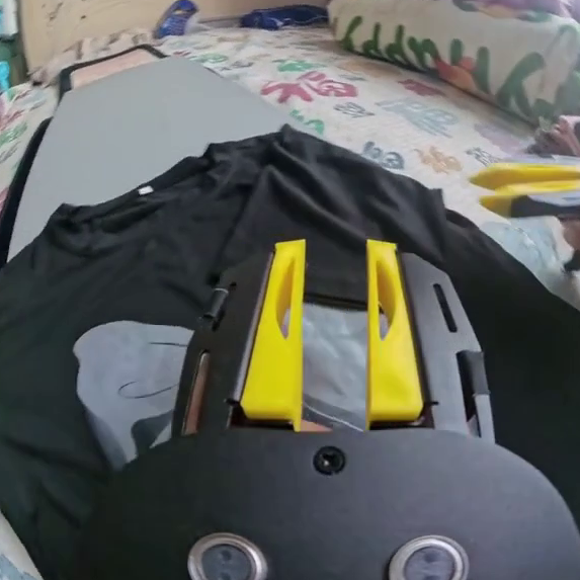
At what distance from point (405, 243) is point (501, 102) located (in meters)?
0.716

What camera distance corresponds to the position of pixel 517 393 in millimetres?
187

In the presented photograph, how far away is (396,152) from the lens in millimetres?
397

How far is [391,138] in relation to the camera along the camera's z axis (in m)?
0.427

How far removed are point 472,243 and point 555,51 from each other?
0.698 metres

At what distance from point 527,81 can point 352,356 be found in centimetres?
84.1

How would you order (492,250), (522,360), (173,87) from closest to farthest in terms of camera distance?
(522,360) → (492,250) → (173,87)

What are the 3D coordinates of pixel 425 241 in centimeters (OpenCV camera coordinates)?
(15.0, -5.1, 28.8)

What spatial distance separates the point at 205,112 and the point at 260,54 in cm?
62.2

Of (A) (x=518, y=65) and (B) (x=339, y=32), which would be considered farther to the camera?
(B) (x=339, y=32)

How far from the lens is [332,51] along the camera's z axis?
2.926ft

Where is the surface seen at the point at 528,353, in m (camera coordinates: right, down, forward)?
(0.218, 0.071, 0.204)

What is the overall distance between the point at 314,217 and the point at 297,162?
0.098m

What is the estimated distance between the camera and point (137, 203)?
35.7cm

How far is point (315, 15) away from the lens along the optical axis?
1366 millimetres

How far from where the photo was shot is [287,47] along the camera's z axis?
3.050 ft

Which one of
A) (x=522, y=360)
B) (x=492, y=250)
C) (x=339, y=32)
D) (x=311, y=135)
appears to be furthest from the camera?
(x=339, y=32)

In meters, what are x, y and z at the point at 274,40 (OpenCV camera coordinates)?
(-0.127, -1.166, 1.024)

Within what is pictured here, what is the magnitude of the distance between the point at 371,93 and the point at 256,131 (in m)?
0.357

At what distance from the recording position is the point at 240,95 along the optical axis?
54.4cm

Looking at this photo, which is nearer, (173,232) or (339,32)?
(173,232)

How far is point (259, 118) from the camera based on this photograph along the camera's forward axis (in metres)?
0.461

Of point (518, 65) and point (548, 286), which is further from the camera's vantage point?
point (518, 65)
